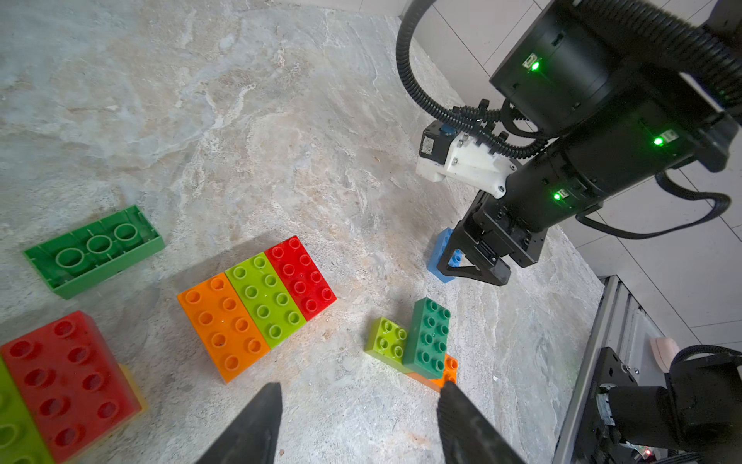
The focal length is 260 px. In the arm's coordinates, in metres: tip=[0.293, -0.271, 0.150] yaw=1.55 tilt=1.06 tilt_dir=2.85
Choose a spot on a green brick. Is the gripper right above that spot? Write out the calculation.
Green brick: at (266, 298)
Going straight down, the gripper lands at: (286, 398)
Offset right in the image ≈ -0.030 m
Offset up in the image ≈ 0.059 m
Image right, in the arm's axes = (cos(yaw), sin(yaw)) = (cos(1.55), sin(1.55)) = (0.021, 1.000)
Image up, in the arm's axes = (-sin(yaw), cos(yaw)) = (-1.000, 0.021)
Move = offset right × image right + offset up × image up = -0.030 × (0.021, 1.000) + 0.059 × (-1.000, 0.021) = (-0.060, -0.029) m
New position = tip + move = (0.293, -0.271) + (-0.060, -0.029) = (0.233, -0.300) m
Distance to move = √((-0.060)² + (-0.029)²) = 0.067 m
Lined up (within 0.02 m)? 0.067 ≥ 0.02, so no
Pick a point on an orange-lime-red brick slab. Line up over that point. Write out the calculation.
Orange-lime-red brick slab: at (220, 318)
Going straight down, the gripper lands at: (286, 398)
Offset right in the image ≈ -0.058 m
Offset up in the image ≈ 0.043 m
Image right, in the arm's axes = (cos(yaw), sin(yaw)) = (cos(1.55), sin(1.55)) = (0.021, 1.000)
Image up, in the arm's axes = (-sin(yaw), cos(yaw)) = (-1.000, 0.021)
Move = offset right × image right + offset up × image up = -0.058 × (0.021, 1.000) + 0.043 × (-1.000, 0.021) = (-0.044, -0.057) m
New position = tip + move = (0.293, -0.271) + (-0.044, -0.057) = (0.249, -0.328) m
Distance to move = √((-0.044)² + (-0.057)²) = 0.072 m
Lined up already (within 0.02 m)? 0.072 ≥ 0.02, so no
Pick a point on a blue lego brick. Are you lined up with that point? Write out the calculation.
Blue lego brick: at (436, 253)
Going straight down, the gripper lands at: (286, 398)
Offset right in the image ≈ 0.161 m
Offset up in the image ≈ 0.146 m
Image right, in the arm's axes = (cos(yaw), sin(yaw)) = (cos(1.55), sin(1.55)) = (0.021, 1.000)
Image up, in the arm's axes = (-sin(yaw), cos(yaw)) = (-1.000, 0.021)
Move = offset right × image right + offset up × image up = 0.161 × (0.021, 1.000) + 0.146 × (-1.000, 0.021) = (-0.143, 0.164) m
New position = tip + move = (0.293, -0.271) + (-0.143, 0.164) = (0.150, -0.107) m
Distance to move = √((-0.143)² + 0.164²) = 0.218 m
Lined up (within 0.02 m)? 0.218 ≥ 0.02, so no
